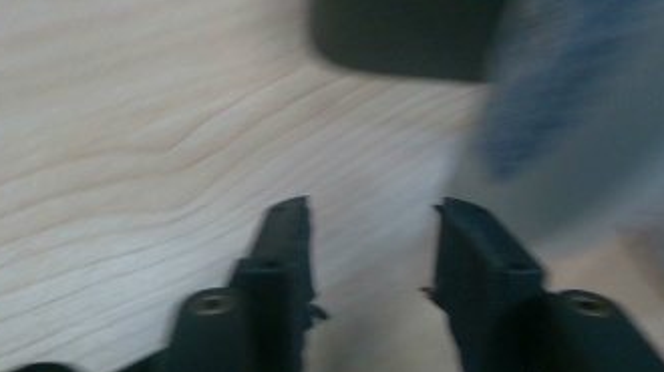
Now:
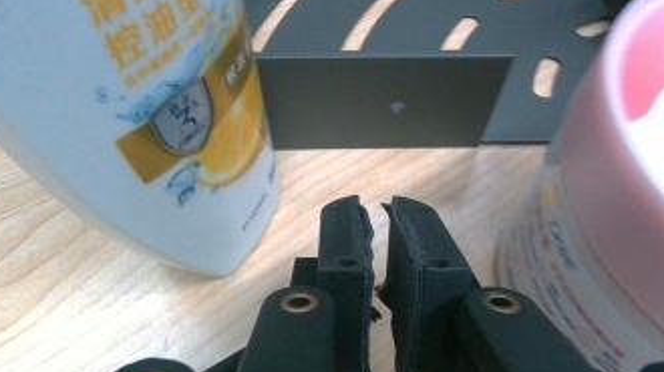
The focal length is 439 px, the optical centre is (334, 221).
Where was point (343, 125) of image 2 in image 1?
[488, 60]
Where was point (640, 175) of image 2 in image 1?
out of view
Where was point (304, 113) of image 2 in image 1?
[458, 44]
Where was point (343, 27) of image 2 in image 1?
out of view
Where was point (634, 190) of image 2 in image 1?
out of view
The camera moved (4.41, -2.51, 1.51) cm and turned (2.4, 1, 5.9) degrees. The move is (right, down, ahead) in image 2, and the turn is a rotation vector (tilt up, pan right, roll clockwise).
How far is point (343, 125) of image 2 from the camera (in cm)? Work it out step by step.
In image 1: (488, 60)
Lens distortion: small
Corrected for the turn = (488, 60) rotated by (-2.4, -1, -5.9) degrees = (461, 67)
Parallax in x = 461 - 343 = 118 px
Pixels from centre = 461 - 334 = 127 px
Depth = (focal length · move right - pixels from centre · move ahead) / parallax = (439 · 4.41 - 127 · 1.51) / 118 = (1935.99 - 191.77) / 118 = 1744.22 / 118 = 14.8 cm
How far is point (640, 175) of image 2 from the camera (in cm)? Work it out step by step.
In image 1: out of view, so can't triangulate
Depth by eye ≈ 7.1 cm
